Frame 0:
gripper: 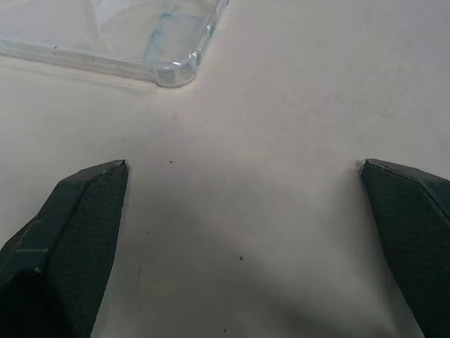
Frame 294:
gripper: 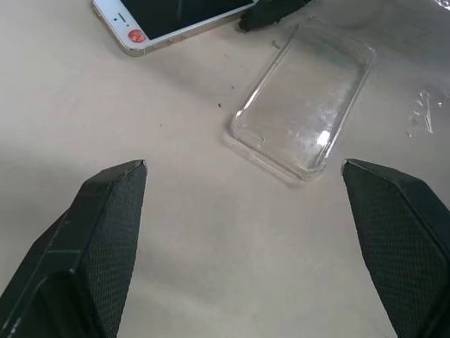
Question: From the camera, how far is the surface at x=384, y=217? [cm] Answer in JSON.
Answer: {"result_cm": 7.9}

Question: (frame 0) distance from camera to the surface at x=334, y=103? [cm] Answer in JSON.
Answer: {"result_cm": 11.8}

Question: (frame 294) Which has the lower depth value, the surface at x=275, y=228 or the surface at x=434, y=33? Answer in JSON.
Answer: {"result": "surface at x=275, y=228"}

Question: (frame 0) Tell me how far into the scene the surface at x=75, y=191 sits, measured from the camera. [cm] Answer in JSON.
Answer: {"result_cm": 7.0}

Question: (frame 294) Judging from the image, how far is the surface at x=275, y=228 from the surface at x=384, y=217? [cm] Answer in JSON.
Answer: {"result_cm": 10.3}

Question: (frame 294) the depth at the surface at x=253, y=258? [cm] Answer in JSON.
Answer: {"result_cm": 17.0}

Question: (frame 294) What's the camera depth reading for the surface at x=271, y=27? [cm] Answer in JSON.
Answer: {"result_cm": 24.3}

